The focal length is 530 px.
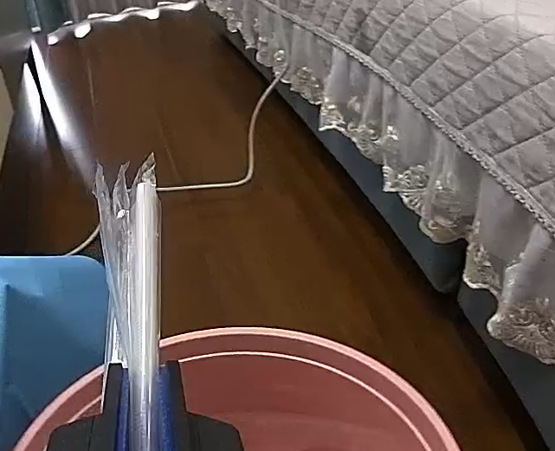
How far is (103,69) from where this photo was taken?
4.912 feet

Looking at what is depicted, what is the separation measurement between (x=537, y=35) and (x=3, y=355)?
1.513 feet

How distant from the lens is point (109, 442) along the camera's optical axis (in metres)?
0.086

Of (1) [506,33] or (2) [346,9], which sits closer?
(1) [506,33]

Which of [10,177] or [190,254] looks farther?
[10,177]

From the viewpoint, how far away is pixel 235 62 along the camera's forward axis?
1.452 m

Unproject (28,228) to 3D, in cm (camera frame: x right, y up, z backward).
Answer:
(-43.2, -0.4, -85.6)

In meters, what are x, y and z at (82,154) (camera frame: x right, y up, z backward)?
(-0.406, 0.154, -1.064)

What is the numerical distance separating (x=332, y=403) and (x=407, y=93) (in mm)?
391

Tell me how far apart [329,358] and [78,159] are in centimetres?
88.6

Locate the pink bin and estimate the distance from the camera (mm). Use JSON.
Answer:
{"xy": [420, 421], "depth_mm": 276}

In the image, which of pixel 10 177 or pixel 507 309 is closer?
pixel 507 309

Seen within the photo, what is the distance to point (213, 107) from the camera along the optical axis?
1.212 m

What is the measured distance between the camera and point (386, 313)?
70.0 centimetres

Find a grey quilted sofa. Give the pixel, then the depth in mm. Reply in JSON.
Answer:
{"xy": [532, 31], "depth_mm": 392}

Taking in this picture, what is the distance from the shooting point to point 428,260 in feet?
2.171

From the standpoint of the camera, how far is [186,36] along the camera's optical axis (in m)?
1.696

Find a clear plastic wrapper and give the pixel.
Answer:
(134, 248)

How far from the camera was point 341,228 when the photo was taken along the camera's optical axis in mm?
848

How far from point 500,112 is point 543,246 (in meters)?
0.120
